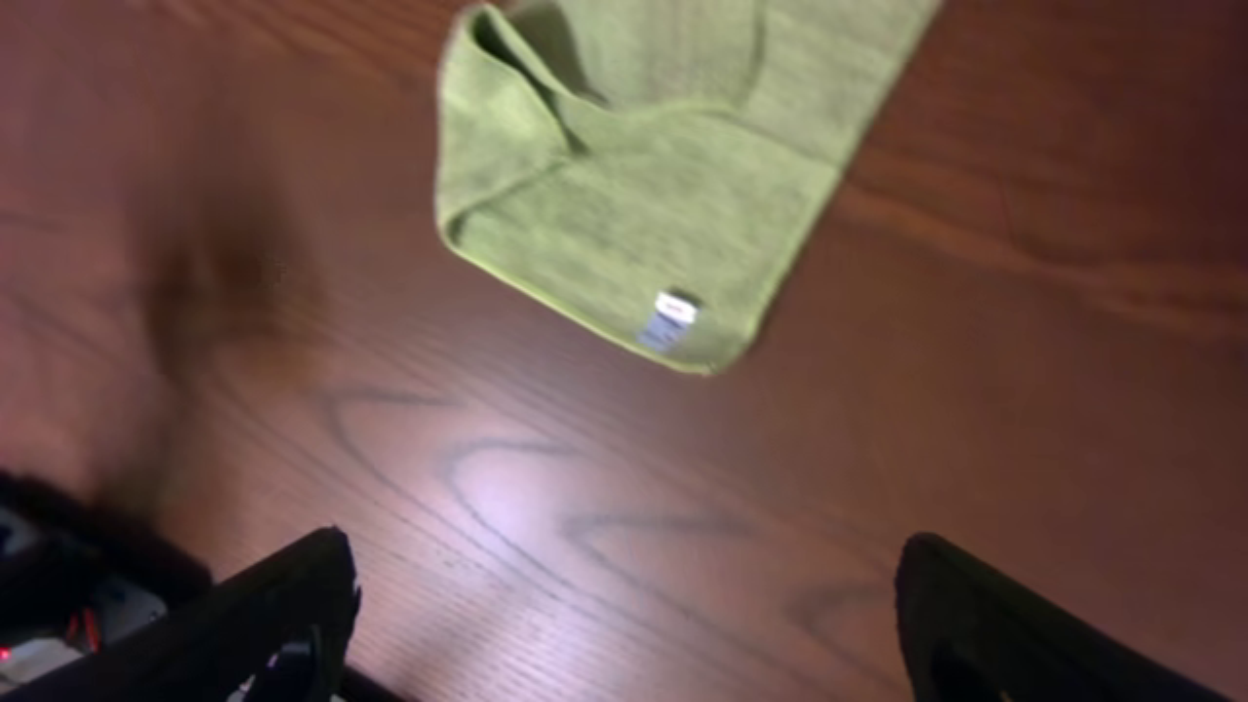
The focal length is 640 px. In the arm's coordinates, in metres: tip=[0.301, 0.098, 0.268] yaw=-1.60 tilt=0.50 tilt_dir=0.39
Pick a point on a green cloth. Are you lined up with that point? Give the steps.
Green cloth: at (656, 119)
Where the gripper would land: (726, 421)
Offset right in the image ~ -0.040 m
Offset up in the image ~ 0.177 m
Image right, in the arm's axes = (cos(yaw), sin(yaw)) = (cos(-1.60), sin(-1.60)) = (-0.029, -1.000)
Image up, in the arm's axes = (-sin(yaw), cos(yaw)) = (1.000, -0.029)
Move = offset right * image right + offset up * image up = -0.040 * (-0.029, -1.000) + 0.177 * (1.000, -0.029) = (0.178, 0.035) m
Goal = tip + move = (0.301, 0.098) + (0.178, 0.035) = (0.479, 0.133) m
Distance to move = sqrt(0.178**2 + 0.035**2) = 0.181 m
Lined up (within 0.02 m)? 0.181 >= 0.02, so no
